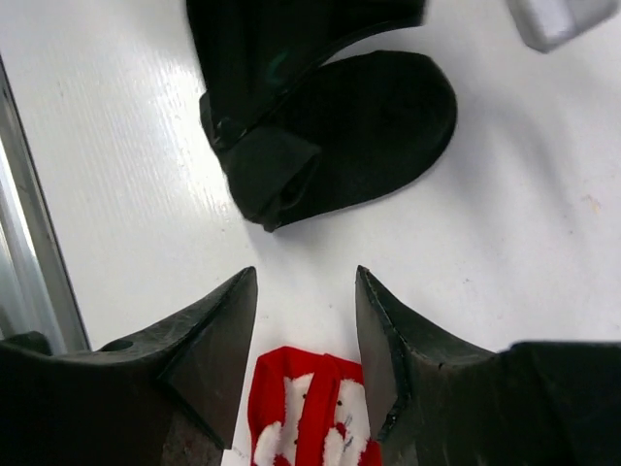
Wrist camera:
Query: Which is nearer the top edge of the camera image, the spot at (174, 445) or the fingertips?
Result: The fingertips are nearer the top of the camera image than the spot at (174, 445).
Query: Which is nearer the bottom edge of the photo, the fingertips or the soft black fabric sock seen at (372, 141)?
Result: The fingertips are nearer the bottom of the photo than the soft black fabric sock seen at (372, 141).
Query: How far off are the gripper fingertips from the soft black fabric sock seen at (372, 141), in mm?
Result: 125 mm in a straight line.
